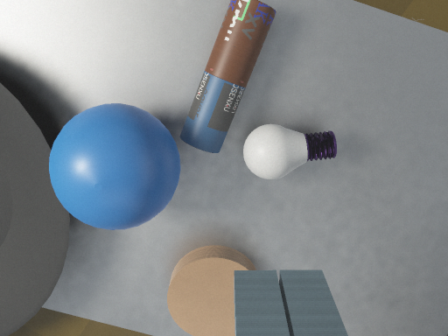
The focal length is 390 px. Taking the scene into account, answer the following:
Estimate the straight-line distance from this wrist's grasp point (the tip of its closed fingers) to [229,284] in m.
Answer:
0.11

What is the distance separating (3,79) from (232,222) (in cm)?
13.8

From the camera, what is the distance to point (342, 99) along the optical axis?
198 millimetres

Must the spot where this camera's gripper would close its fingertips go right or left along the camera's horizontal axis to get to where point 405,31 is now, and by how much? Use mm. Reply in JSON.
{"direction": "right", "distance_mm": 73}

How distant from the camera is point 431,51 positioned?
0.628 ft

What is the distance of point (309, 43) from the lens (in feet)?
0.62

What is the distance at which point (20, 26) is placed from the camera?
0.617 feet

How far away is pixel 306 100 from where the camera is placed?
0.650ft

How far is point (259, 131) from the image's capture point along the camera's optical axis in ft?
0.60

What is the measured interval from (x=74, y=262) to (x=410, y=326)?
0.20m

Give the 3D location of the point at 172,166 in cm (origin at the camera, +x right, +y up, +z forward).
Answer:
(-2.2, 0.1, 16.7)

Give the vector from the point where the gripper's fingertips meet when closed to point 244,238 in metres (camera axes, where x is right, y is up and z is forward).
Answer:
(-0.003, -0.009, 0.115)

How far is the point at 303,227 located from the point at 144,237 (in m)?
0.09

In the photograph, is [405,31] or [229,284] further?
[229,284]

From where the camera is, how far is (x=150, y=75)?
0.20 m

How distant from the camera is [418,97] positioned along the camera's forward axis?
0.648 ft

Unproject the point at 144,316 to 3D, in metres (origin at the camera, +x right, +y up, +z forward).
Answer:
(-0.048, -0.088, 0.233)

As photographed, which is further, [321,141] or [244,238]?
[244,238]

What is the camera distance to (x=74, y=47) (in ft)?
0.63

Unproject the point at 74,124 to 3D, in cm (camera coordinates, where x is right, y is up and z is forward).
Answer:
(-6.1, 1.8, 15.9)

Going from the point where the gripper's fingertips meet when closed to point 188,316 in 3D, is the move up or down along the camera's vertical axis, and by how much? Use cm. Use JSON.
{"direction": "down", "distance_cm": 5.1}

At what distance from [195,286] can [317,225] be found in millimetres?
75

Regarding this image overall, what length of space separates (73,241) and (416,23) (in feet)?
0.69
